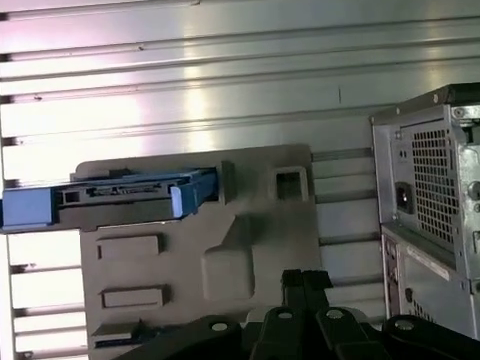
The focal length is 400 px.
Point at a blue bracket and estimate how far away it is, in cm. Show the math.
Pixel: (25, 208)
Edge pixels: (93, 180), (97, 226)
Size in pixels = √((97 − 93)² + (226 − 180)²) = 46 px
True size ≈ 2.6 cm
Distance = focal length × true size ÷ size in pixels = 400 × 2.6 ÷ 46 = 22.6 cm
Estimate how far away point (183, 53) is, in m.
0.38
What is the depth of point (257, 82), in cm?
37.6
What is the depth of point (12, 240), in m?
0.36
